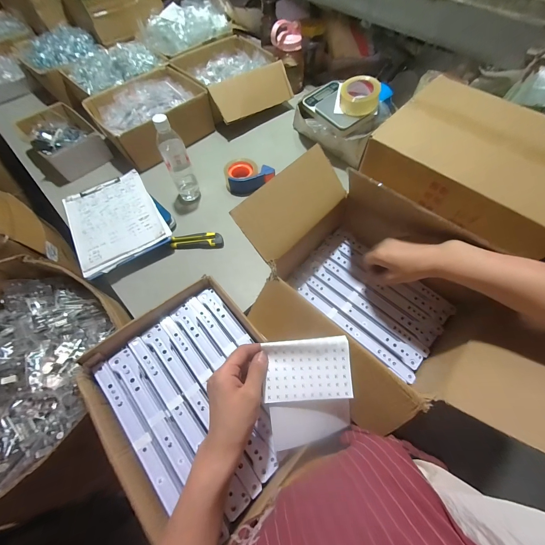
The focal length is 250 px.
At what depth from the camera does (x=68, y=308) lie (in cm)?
59.4

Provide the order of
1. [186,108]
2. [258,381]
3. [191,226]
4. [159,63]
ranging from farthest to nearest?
[159,63] > [186,108] > [191,226] > [258,381]

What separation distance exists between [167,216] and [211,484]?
60.4 centimetres

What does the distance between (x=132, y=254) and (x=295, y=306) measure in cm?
44.7

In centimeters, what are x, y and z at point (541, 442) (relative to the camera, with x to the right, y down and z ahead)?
(33.1, 21.0, 29.8)

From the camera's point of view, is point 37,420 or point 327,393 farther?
point 37,420

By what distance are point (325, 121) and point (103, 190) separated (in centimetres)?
70.2

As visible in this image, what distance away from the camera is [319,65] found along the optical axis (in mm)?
1018

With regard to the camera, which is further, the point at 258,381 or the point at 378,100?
the point at 378,100

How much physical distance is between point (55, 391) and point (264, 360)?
439mm

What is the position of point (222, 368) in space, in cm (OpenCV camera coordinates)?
(-6.4, 12.3, 31.1)

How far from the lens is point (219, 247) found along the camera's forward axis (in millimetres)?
664

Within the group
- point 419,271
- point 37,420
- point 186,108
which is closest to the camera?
point 419,271

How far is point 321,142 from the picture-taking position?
794mm

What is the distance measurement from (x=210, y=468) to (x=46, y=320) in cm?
52.4

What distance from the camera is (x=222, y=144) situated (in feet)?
2.930

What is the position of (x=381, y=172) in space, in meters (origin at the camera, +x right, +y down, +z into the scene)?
(0.198, -0.180, 0.444)

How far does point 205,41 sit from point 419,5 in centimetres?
76.4

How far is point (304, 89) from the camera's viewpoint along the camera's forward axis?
101.5cm

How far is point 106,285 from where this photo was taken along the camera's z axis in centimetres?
59.7

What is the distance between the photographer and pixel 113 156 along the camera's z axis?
835 mm

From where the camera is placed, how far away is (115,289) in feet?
1.991

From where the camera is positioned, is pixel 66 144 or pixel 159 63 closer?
pixel 66 144
